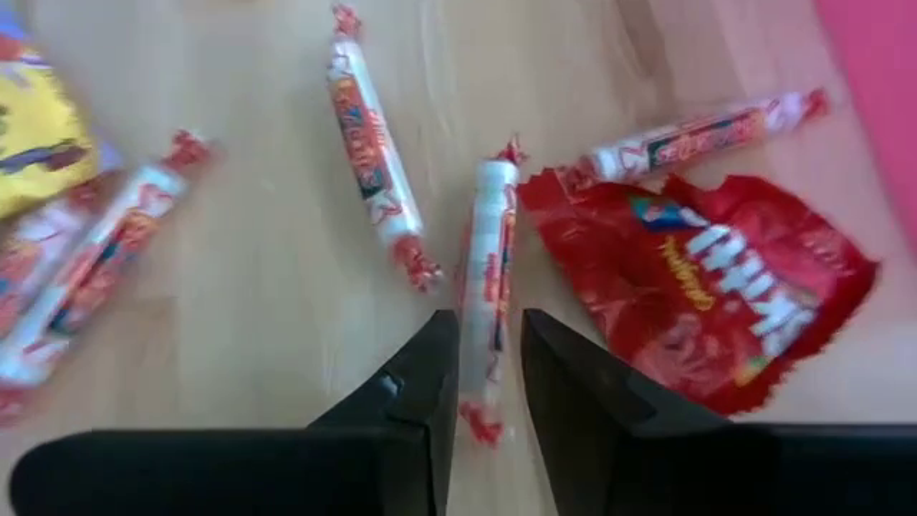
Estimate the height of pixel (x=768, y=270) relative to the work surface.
about 0.019 m

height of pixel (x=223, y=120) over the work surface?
about 0.000 m

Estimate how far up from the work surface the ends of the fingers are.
about 0.016 m

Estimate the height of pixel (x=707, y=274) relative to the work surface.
about 0.020 m

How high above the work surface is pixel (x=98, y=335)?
about 0.000 m

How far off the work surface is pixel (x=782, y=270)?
about 0.018 m

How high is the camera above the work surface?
about 0.126 m

